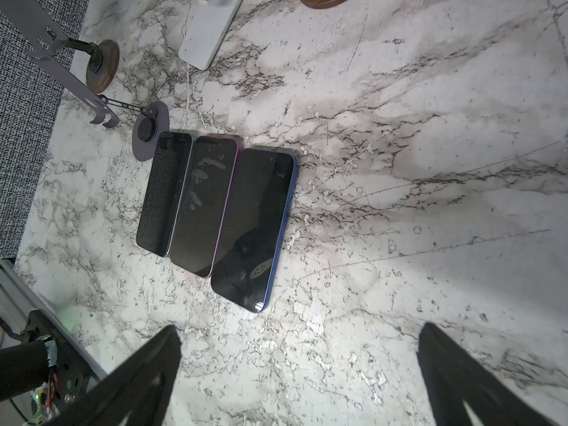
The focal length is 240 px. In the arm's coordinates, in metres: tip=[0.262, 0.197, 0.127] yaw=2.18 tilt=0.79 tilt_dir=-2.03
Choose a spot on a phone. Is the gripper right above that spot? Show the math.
Phone: at (261, 192)
Where the gripper would land: (353, 296)
Gap right in the image ~ -0.084 m
Gap up in the image ~ 0.088 m
Image right, in the arm's axes = (cos(yaw), sin(yaw)) = (cos(2.18), sin(2.18)) = (-0.572, 0.820)
Image up, in the arm's axes = (-sin(yaw), cos(yaw)) = (-0.820, -0.572)
Move = gap right * image right + gap up * image up = -0.084 * (-0.572, 0.820) + 0.088 * (-0.820, -0.572) = (-0.024, -0.119) m
Goal = tip + move = (0.262, 0.197) + (-0.024, -0.119) = (0.238, 0.078) m
Length of the move = sqrt((-0.024)**2 + (-0.119)**2) = 0.121 m
Lined up (within 0.02 m)? 0.121 >= 0.02, so no
